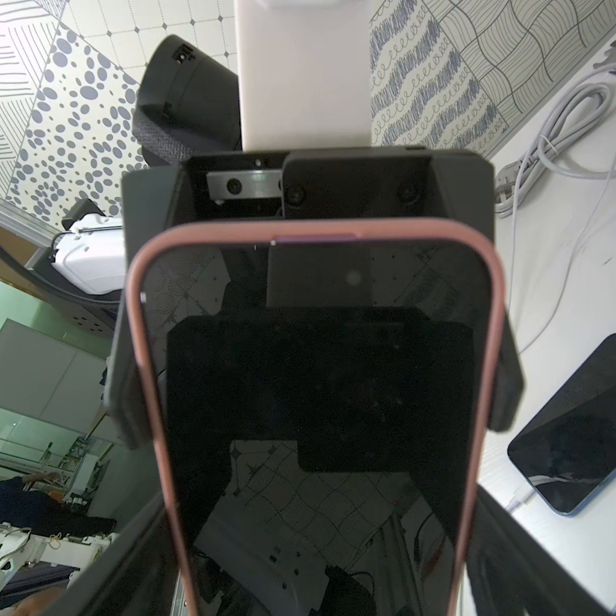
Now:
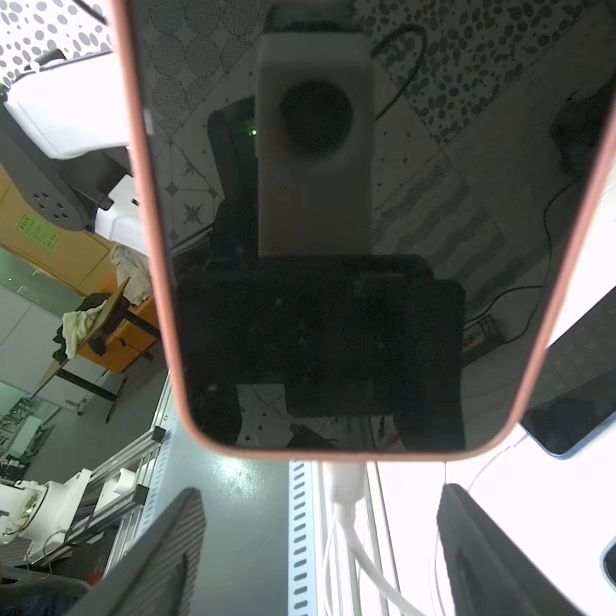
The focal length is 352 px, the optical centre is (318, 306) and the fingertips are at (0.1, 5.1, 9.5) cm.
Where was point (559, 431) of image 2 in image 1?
[563, 489]
